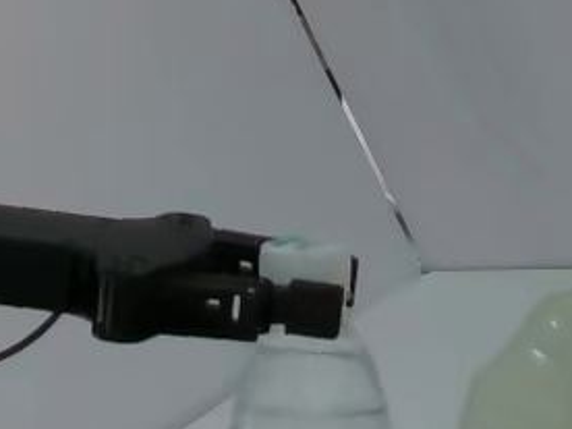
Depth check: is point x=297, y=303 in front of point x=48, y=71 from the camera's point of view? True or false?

True.

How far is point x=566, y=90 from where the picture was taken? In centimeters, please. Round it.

Approximately 76 cm.

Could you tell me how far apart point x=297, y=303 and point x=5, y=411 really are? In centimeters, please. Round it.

Approximately 53 cm.

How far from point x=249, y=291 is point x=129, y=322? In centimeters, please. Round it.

Approximately 4 cm.

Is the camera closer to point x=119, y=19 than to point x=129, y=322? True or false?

False.

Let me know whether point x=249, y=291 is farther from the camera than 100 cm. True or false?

False.

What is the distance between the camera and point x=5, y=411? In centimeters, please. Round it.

Approximately 90 cm.

